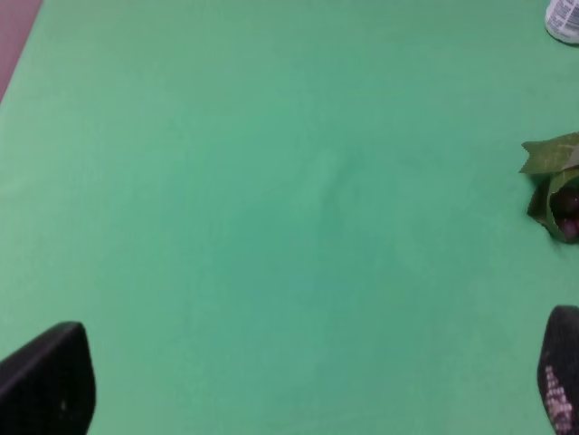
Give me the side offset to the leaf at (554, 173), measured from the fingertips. 0.178 metres right.
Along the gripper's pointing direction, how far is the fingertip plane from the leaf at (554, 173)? 0.261 metres.
